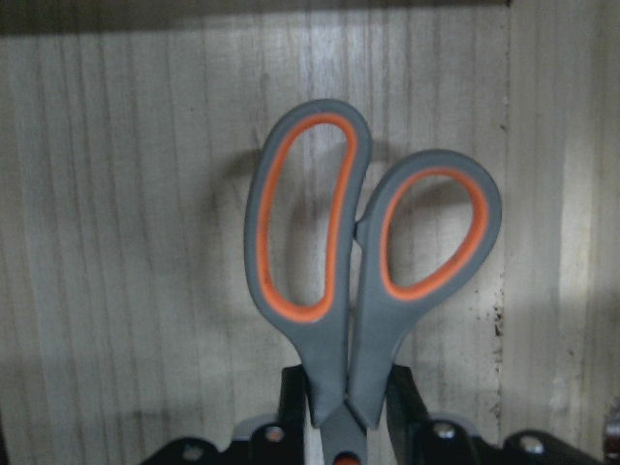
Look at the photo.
Prompt: Find the depth of the point at <230, 315>. (Unit: centimetres) Digits only.
Response: 17.5

Prompt: Give me the range from the camera to the point at <560, 444>. (Unit: centimetres) Digits only.
Response: 10.5

Prompt: What is the depth value of the point at <315, 228> in centimetres? Digits only.
Response: 17.1

Prompt: How far does the point at <514, 231> lie from the point of view of this shot in centimetres? Digits only.
Response: 16.3

